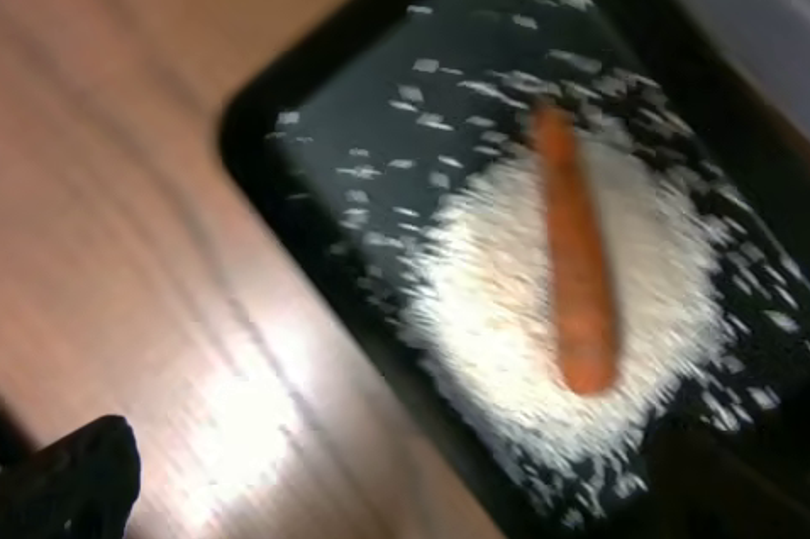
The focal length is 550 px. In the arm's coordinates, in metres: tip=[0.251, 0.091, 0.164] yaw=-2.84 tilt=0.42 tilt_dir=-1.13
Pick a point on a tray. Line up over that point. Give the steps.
Tray: at (334, 129)
Where the gripper would land: (408, 305)
Offset right in the image ≈ -0.037 m
Offset up in the image ≈ 0.084 m
Image right, in the arm's axes = (cos(yaw), sin(yaw)) = (cos(-2.84), sin(-2.84)) = (-0.955, -0.297)
Image up, in the arm's axes = (-sin(yaw), cos(yaw)) = (0.297, -0.955)
Move = offset right · image right + offset up · image up = -0.037 · (-0.955, -0.297) + 0.084 · (0.297, -0.955) = (0.060, -0.069) m
New position = tip + move = (0.251, 0.091) + (0.060, -0.069) = (0.311, 0.022) m
Length of the move = √(0.060² + (-0.069)²) = 0.091 m
Already lined up (within 0.02 m)? 0.091 ≥ 0.02, so no
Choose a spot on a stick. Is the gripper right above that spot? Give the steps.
Stick: at (576, 265)
Where the gripper would land: (408, 305)
Offset right in the image ≈ 0.072 m
Offset up in the image ≈ 0.022 m
Image right, in the arm's axes = (cos(yaw), sin(yaw)) = (cos(-2.84), sin(-2.84)) = (-0.955, -0.297)
Image up, in the arm's axes = (-sin(yaw), cos(yaw)) = (0.297, -0.955)
Move = offset right · image right + offset up · image up = 0.072 · (-0.955, -0.297) + 0.022 · (0.297, -0.955) = (-0.062, -0.042) m
New position = tip + move = (0.251, 0.091) + (-0.062, -0.042) = (0.189, 0.049) m
Length of the move = √((-0.062)² + (-0.042)²) = 0.075 m
Lined up (within 0.02 m)? 0.075 ≥ 0.02, so no
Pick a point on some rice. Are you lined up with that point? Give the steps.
Rice: at (522, 341)
Where the gripper would land: (408, 305)
Offset right in the image ≈ 0.054 m
Offset up in the image ≈ -0.016 m
Image right, in the arm's axes = (cos(yaw), sin(yaw)) = (cos(-2.84), sin(-2.84)) = (-0.955, -0.297)
Image up, in the arm's axes = (-sin(yaw), cos(yaw)) = (0.297, -0.955)
Move = offset right · image right + offset up · image up = 0.054 · (-0.955, -0.297) + (-0.016) · (0.297, -0.955) = (-0.056, -0.001) m
New position = tip + move = (0.251, 0.091) + (-0.056, -0.001) = (0.195, 0.090) m
Length of the move = √((-0.056)² + (-0.001)²) = 0.056 m
Lined up (within 0.02 m)? 0.056 ≥ 0.02, so no
